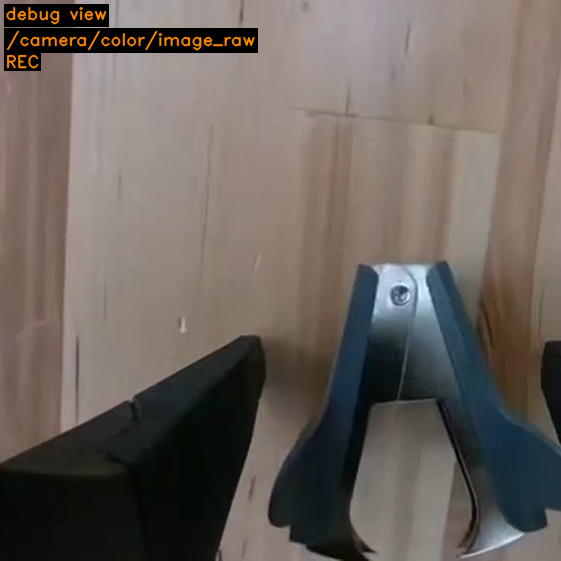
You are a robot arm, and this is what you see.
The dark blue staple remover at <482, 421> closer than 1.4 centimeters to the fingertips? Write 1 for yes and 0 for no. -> 0
